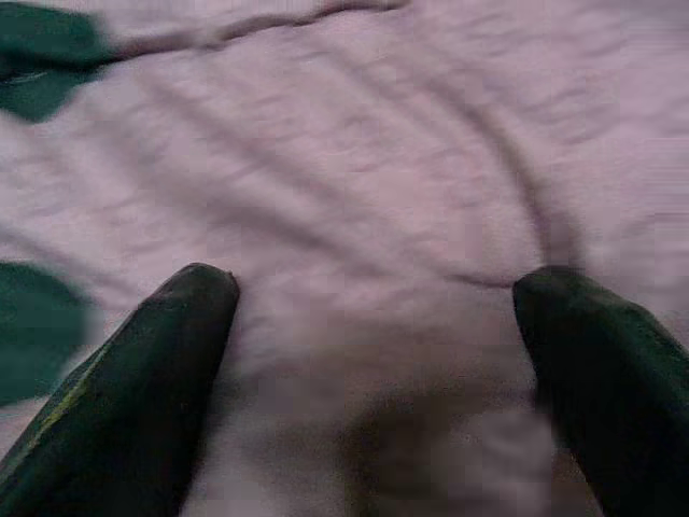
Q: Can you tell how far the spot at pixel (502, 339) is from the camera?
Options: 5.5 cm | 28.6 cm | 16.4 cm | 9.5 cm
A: 9.5 cm
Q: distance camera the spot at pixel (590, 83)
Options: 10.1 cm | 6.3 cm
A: 10.1 cm
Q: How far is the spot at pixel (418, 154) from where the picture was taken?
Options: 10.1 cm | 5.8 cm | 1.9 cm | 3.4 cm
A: 10.1 cm
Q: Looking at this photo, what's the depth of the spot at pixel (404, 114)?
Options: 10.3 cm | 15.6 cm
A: 10.3 cm
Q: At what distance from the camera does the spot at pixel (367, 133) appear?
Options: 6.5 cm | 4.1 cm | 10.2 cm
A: 10.2 cm
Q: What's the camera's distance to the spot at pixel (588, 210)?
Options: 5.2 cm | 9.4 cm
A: 9.4 cm
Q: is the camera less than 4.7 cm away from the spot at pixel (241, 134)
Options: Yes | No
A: No
